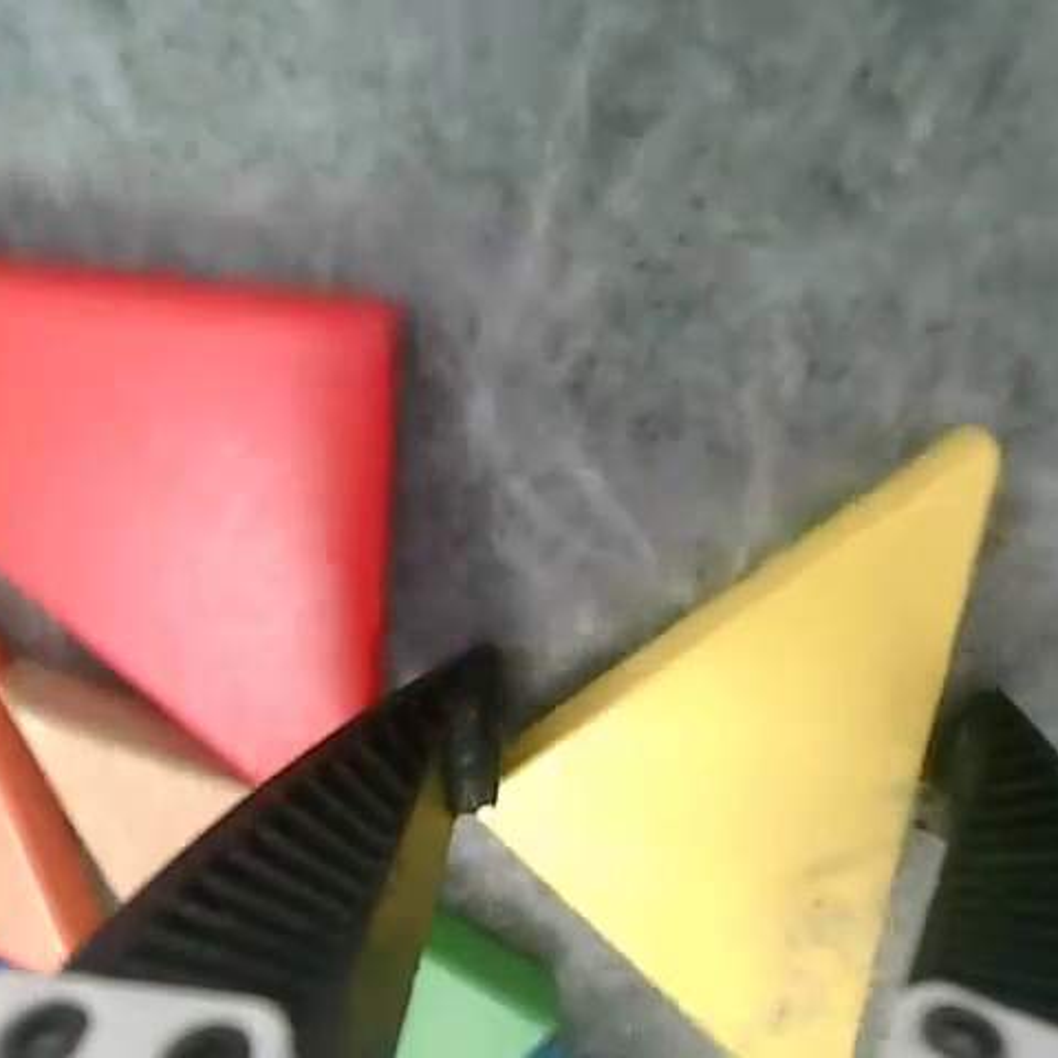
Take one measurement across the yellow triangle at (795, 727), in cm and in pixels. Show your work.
Real size ≈ 3.6 cm
Edge pixels: (599, 679), (922, 759)
Apparent size = √((922 − 599)² + (759 − 679)²) = 333 px
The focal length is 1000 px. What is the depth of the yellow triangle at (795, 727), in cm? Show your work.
Depth = focal length × real size / apparent size = 1000 × 3.6 / 333 = 10.8 cm
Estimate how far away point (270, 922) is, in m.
0.083
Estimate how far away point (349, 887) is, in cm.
8.7
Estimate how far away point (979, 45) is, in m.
0.083
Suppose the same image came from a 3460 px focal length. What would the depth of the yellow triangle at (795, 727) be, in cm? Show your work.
Depth = focal length × real size / apparent size = 3460 × 3.6 / 333 = 37.4 cm
